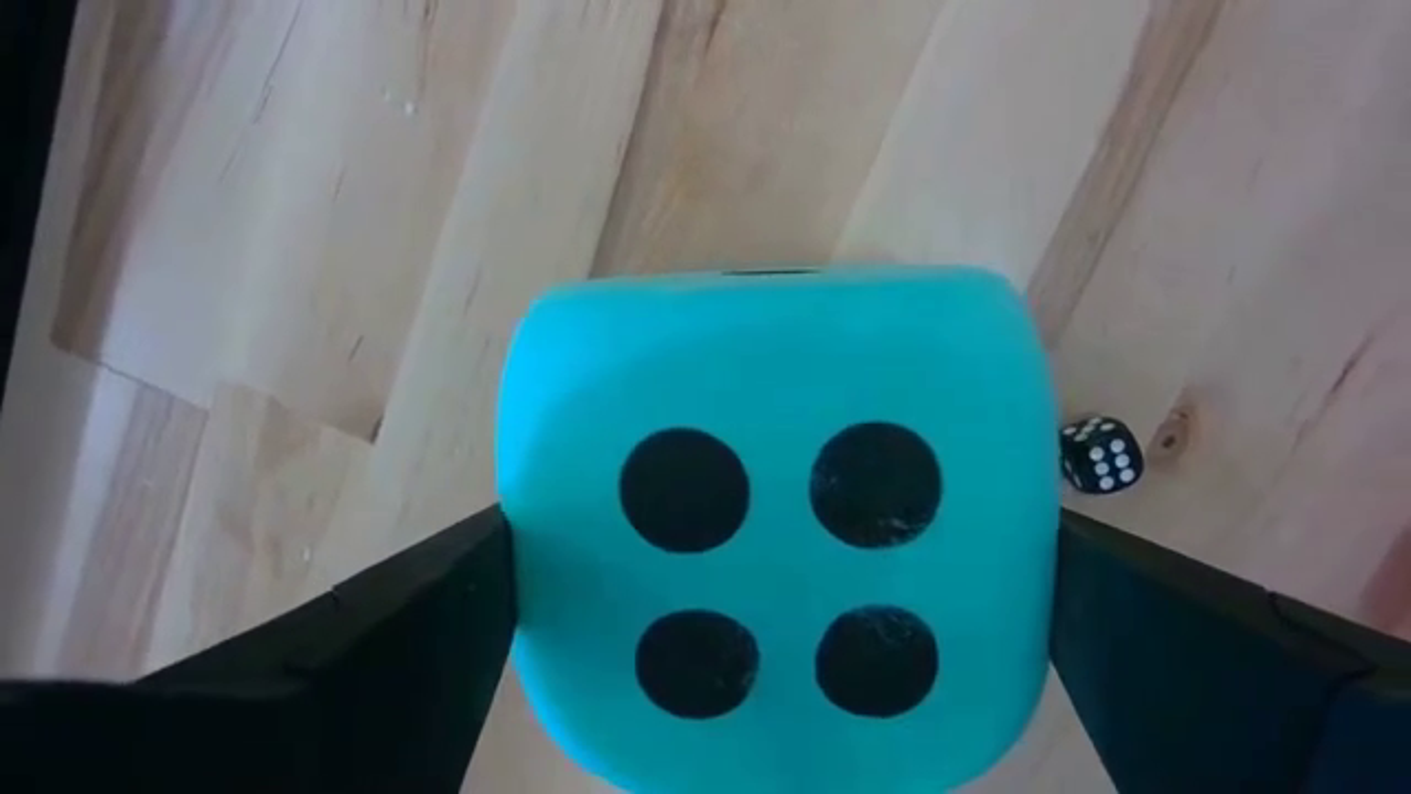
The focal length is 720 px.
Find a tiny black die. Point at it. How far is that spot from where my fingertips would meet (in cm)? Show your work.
Where the fingertips would meet: at (778, 528), depth ≈ 11.0 cm
Tiny black die: at (1101, 455), depth ≈ 15.7 cm
Ahead = object depth - fingertip depth = 15.7 - 11.0 = 4.7 cm
Right of the fingertips ≈ 7.6 cm
Down from the fingertips ≈ -0.8 cm
Total distance = √(ahead² + right² + down²) = √(4.7² + 7.6² + (-0.8)²) = 9.0 cm
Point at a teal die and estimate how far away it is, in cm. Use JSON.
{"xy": [777, 530], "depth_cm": 9.5}
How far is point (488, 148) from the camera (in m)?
0.165
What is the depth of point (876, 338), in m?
0.091
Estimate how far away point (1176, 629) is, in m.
0.075
